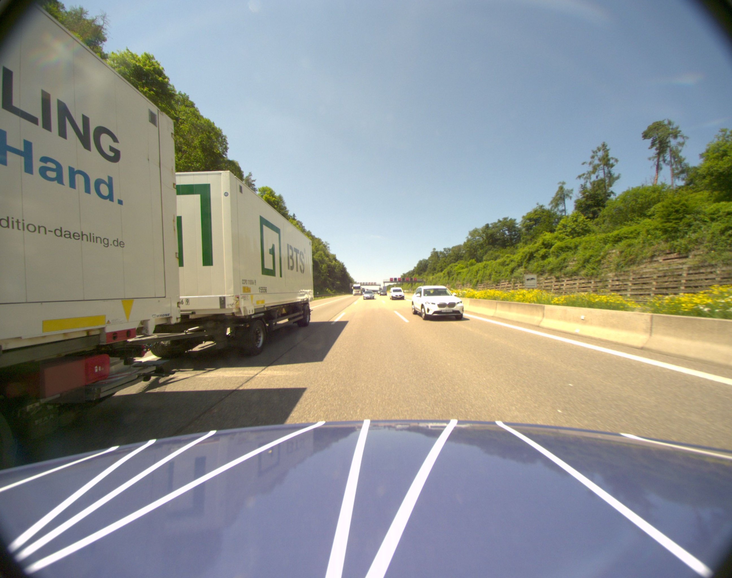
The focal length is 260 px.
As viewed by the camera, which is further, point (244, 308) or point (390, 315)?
point (390, 315)

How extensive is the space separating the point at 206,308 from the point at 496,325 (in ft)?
34.2

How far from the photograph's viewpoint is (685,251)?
24.4m

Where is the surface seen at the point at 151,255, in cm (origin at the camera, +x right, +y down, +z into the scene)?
(-273, -46, 325)

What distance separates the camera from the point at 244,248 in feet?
18.8

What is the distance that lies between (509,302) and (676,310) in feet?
21.7

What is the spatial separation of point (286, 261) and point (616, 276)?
39.1 metres

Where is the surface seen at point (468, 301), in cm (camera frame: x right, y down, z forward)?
(649, 62, 1651)

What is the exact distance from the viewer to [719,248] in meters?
21.9

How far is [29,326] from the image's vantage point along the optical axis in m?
2.07

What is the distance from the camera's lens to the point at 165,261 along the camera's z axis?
3475 mm

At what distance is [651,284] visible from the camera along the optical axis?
26.6 meters

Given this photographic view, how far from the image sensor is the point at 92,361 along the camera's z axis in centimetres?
257

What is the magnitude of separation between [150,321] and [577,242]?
49437 mm

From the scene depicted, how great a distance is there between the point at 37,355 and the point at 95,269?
0.88 m

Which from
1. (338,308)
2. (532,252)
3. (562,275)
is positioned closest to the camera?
(338,308)

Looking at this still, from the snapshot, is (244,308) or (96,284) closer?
(96,284)

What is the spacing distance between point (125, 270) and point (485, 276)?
71.8m

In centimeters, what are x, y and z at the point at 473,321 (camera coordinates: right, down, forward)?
(502, 141, 1214)

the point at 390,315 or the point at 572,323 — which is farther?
the point at 390,315

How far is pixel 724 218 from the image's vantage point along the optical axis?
22090 millimetres

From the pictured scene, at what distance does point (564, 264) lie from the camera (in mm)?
39473

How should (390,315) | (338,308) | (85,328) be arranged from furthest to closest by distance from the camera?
(338,308), (390,315), (85,328)
